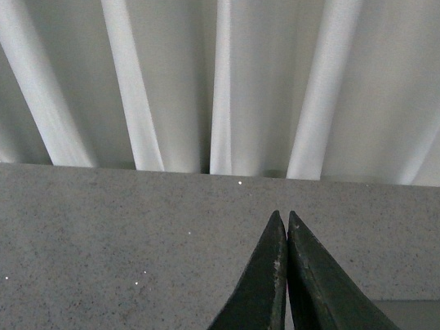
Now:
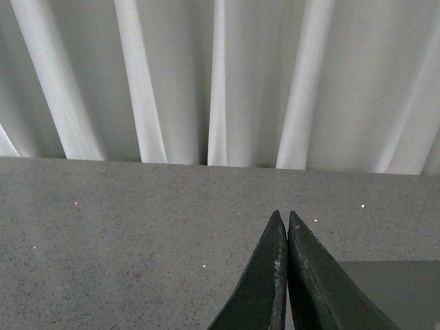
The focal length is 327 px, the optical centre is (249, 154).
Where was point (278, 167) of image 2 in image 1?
[289, 177]
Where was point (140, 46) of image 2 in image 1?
[129, 41]
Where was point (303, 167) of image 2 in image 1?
[317, 178]
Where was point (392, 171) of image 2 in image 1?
[418, 182]
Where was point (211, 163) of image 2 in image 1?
[213, 172]
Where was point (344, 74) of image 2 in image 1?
[368, 73]
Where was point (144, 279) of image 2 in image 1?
[132, 322]
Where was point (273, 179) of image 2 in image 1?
[283, 191]
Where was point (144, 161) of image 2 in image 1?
[138, 168]
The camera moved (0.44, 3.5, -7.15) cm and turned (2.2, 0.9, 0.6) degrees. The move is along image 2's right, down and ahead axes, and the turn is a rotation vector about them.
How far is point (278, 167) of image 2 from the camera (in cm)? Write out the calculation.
In image 1: (289, 177)
Lens distortion: small
With the camera's turn undone = (289, 177) rotated by (-2.2, -0.9, -0.6) degrees = (284, 189)
Disparity in y = 189 - 167 = 22 px
Pixels from centre = 189 - 154 = 35 px
Depth = (focal length * move down - pixels from centre * move ahead) / disparity = (327 * 3.5 - 35 * (-7.15)) / 22 = (1144.5 - (-250.25)) / 22 = 1394.75 / 22 = 63.4 cm
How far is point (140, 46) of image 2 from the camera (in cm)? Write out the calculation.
In image 1: (129, 41)
Lens distortion: small
With the camera's turn undone = (129, 41) rotated by (-2.2, -0.9, -0.6) degrees = (124, 56)
Disparity in x = 124 - 140 = -16 px
Pixels from centre = 124 - 249 = -125 px
Depth = (focal length * move right - pixels from centre * move ahead) / disparity = (327 * 0.44 - (-125) * (-7.15)) / (-16) = (143.88 - 893.75) / (-16) = -749.87 / (-16) = 46.9 cm
